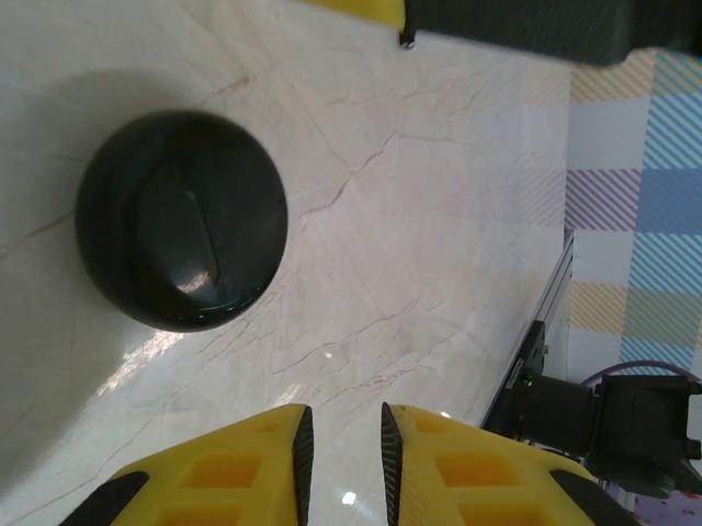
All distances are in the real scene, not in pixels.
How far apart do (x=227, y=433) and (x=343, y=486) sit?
13.1cm

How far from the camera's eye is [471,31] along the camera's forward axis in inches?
2.54

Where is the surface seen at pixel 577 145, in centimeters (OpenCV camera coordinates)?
(31.1, -16.0, 57.1)

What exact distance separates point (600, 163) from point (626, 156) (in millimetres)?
30

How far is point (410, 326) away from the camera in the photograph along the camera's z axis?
0.725 ft

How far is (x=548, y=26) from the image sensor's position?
64 mm

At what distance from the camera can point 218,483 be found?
68 mm

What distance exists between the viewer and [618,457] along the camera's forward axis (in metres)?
0.333

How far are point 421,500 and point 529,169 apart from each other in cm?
37.3

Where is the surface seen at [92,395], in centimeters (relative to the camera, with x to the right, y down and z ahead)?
(-5.6, 2.9, 9.4)

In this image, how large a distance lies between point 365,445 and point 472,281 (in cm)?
13.8

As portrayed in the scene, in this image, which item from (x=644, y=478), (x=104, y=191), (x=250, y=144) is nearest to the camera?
(x=104, y=191)

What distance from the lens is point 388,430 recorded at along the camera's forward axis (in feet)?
0.272

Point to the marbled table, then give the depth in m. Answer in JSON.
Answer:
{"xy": [417, 252], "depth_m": 0.217}

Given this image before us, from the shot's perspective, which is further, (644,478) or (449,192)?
(644,478)

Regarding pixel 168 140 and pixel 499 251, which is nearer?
pixel 168 140

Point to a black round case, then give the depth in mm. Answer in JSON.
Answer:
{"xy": [181, 219], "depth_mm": 87}

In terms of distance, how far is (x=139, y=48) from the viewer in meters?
0.094

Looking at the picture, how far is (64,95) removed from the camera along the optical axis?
3.27 inches
